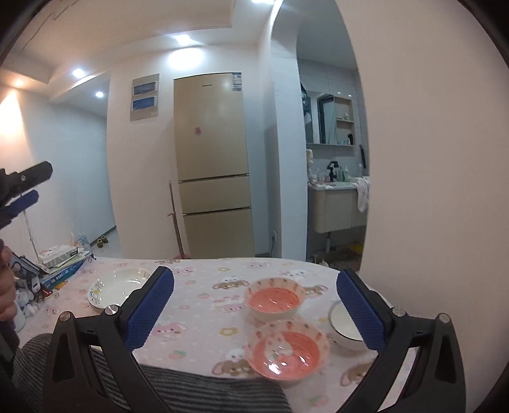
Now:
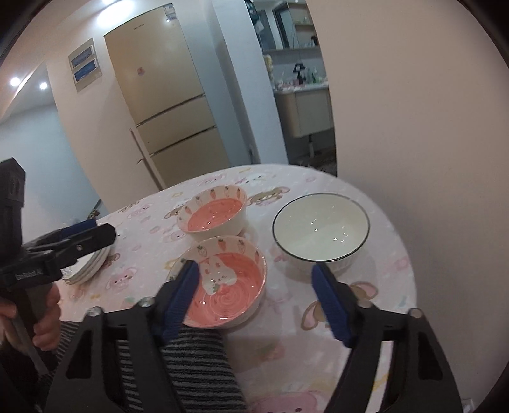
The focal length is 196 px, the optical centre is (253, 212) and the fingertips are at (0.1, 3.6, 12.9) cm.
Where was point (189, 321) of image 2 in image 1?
[259, 374]
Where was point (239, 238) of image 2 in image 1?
[306, 323]
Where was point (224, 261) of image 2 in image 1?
[285, 337]
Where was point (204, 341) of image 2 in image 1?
[271, 391]
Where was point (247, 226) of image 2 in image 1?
[294, 313]
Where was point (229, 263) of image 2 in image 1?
[289, 339]
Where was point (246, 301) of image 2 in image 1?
[301, 366]
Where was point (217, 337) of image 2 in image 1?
[279, 390]
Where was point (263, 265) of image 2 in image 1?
[325, 343]
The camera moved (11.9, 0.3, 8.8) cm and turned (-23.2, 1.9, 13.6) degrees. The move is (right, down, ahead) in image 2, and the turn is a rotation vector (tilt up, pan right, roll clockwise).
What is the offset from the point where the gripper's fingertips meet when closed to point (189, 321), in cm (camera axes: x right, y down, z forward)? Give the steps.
In image 1: (259, 374)
Lens distortion: too large to triangulate
Estimated depth ~ 16.6 cm
Right of the camera ~ -6.5 cm
Down from the camera ~ 11.0 cm
Offset = (right, down, depth) - fingertips = (-6.5, 11.0, 16.6) - (0.1, 3.6, 12.9) = (-6.6, 7.4, 3.7) cm
Would the fingertips close on that exact spot? no
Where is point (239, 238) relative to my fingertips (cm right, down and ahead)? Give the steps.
In image 1: (306, 323)
Lens distortion: too large to triangulate
Estimated depth ~ 23.4 cm
Right of the camera = (x - centre x) * depth / focal length = (239 - 253) * 23.4 / 196 = -1.7 cm
Down from the camera = (y - centre y) * depth / focal length = (238 - 212) * 23.4 / 196 = 3.1 cm
Offset = (right, down, depth) - fingertips = (-1.7, 3.1, 23.4) - (0.1, 3.6, 12.9) = (-1.8, -0.5, 10.5) cm
Would the fingertips close on that exact spot? no
